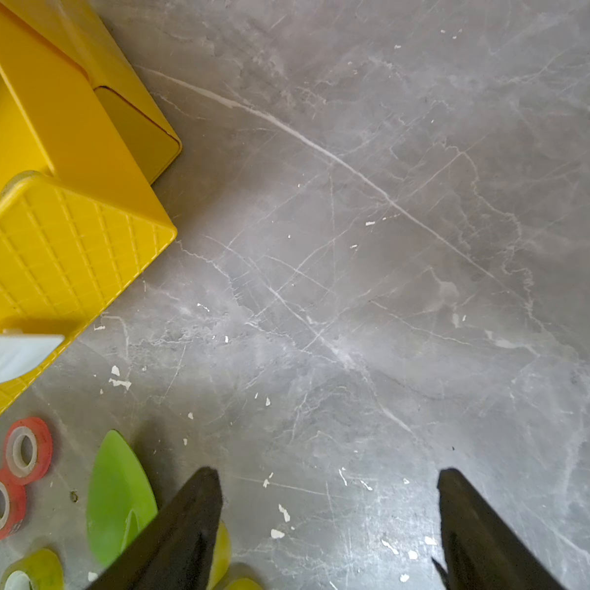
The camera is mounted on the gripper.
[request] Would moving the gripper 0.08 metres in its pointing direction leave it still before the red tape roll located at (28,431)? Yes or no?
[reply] yes
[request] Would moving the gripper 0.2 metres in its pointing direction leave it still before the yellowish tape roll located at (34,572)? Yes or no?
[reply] no
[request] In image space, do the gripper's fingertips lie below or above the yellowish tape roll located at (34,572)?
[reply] above
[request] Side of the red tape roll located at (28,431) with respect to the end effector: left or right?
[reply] left
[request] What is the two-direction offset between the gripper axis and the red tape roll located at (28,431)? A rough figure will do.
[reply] left 0.26 metres and down 0.14 metres
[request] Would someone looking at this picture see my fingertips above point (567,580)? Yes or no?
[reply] yes
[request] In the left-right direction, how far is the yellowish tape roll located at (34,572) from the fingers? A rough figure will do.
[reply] left 0.23 metres
